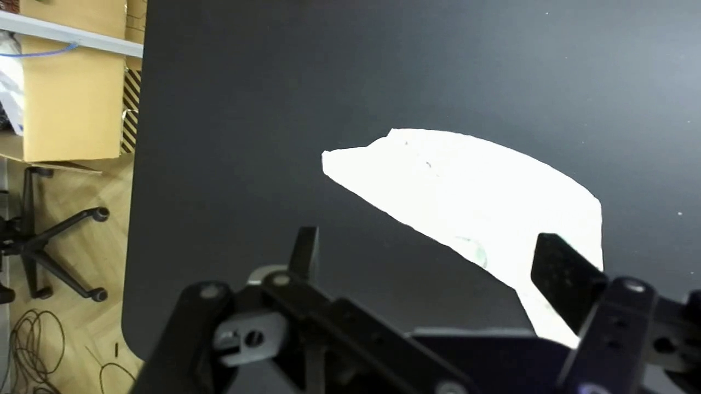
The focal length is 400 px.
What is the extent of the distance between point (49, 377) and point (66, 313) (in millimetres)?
454

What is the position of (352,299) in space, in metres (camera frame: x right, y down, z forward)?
(0.000, 0.132, 0.531)

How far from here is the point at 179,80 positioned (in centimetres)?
57.6

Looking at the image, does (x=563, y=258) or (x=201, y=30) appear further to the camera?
(x=201, y=30)

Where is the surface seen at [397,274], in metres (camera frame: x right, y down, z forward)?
(0.057, 0.095, 0.502)

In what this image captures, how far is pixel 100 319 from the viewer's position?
190.2 cm

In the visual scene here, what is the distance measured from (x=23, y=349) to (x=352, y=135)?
8.582ft

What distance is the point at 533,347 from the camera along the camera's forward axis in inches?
3.62

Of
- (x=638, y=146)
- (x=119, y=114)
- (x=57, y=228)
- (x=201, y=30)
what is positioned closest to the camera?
(x=638, y=146)

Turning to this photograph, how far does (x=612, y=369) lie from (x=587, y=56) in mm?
402

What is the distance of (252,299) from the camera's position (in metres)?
0.113

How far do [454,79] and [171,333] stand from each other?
1.353 ft

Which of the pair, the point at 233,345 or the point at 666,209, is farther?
the point at 666,209

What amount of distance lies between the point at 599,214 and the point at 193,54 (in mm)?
541

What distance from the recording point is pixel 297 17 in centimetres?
49.5

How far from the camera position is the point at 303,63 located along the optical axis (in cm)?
50.2

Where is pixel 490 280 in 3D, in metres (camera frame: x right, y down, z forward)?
(0.158, 0.093, 0.461)

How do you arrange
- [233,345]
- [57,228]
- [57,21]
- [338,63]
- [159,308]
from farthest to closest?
[57,228], [57,21], [159,308], [338,63], [233,345]

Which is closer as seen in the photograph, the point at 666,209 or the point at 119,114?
the point at 666,209

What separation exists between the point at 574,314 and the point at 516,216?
315 mm

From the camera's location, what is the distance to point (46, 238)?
178.4 cm

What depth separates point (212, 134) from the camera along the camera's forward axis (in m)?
0.570

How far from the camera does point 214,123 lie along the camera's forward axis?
0.566 meters
